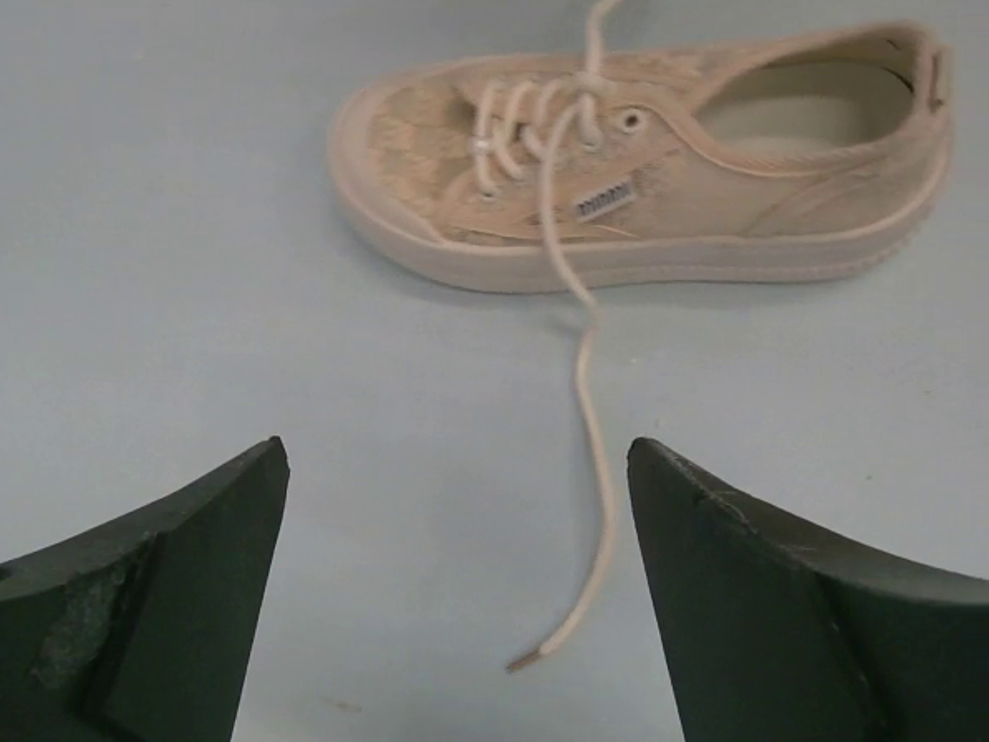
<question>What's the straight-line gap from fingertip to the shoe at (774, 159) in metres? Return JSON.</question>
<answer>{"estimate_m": 0.144}</answer>
